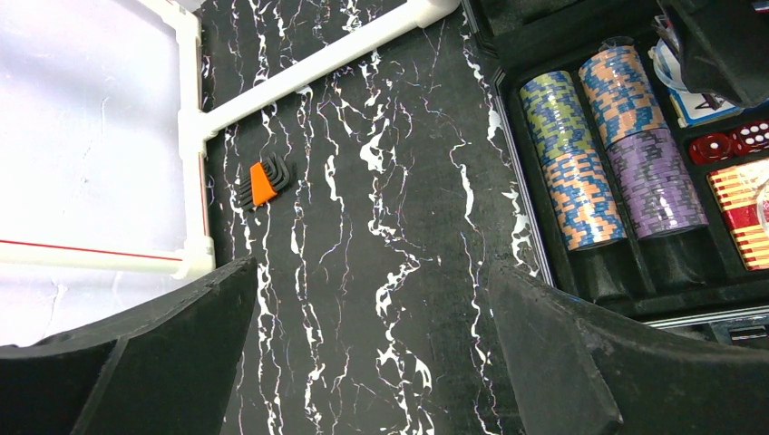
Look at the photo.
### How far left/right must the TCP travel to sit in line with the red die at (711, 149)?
22.5 cm to the right to line up with the red die at (711, 149).

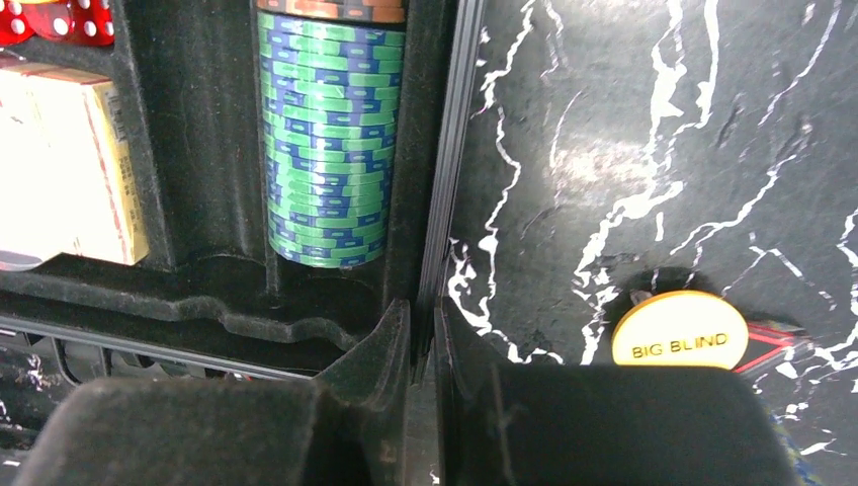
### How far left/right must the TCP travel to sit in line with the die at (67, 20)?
10.2 cm to the left to line up with the die at (67, 20).

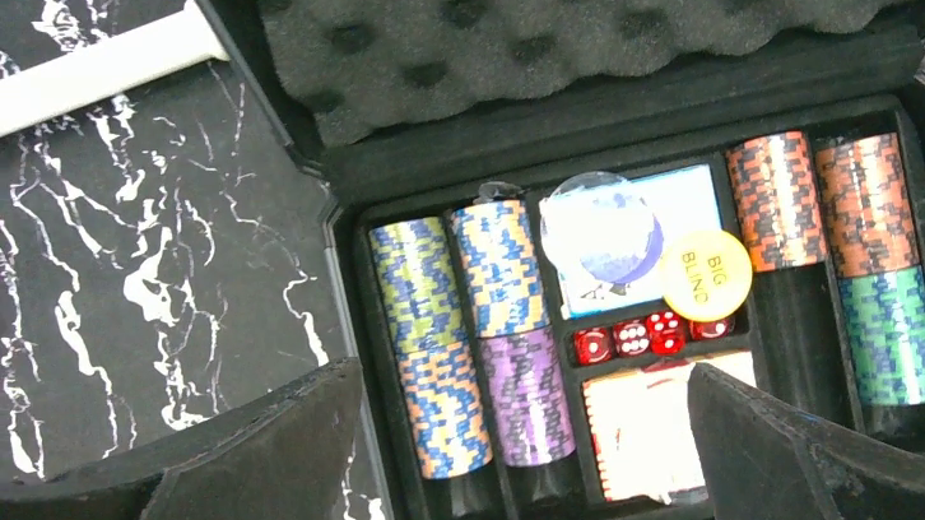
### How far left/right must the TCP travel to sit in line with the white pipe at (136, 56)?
21.7 cm to the left to line up with the white pipe at (136, 56).

